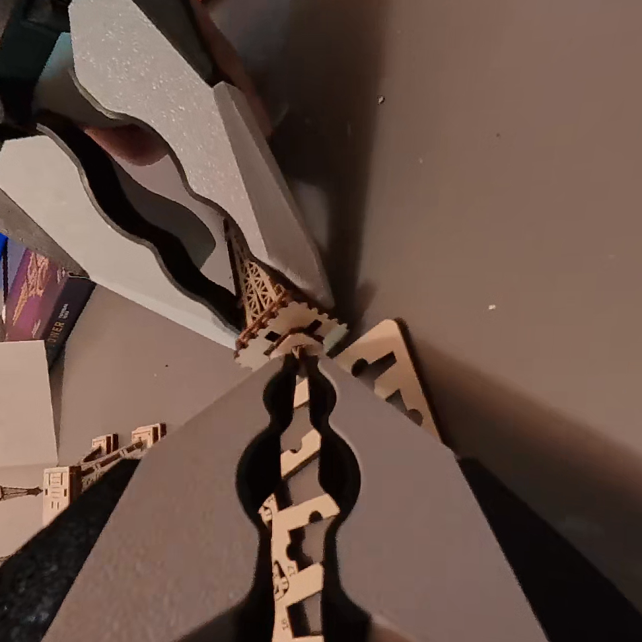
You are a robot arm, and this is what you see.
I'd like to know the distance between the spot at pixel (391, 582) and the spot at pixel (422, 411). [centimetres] 6.9
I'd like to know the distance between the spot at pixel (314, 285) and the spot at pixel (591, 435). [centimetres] 8.3
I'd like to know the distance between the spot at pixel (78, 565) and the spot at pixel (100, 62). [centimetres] 13.1
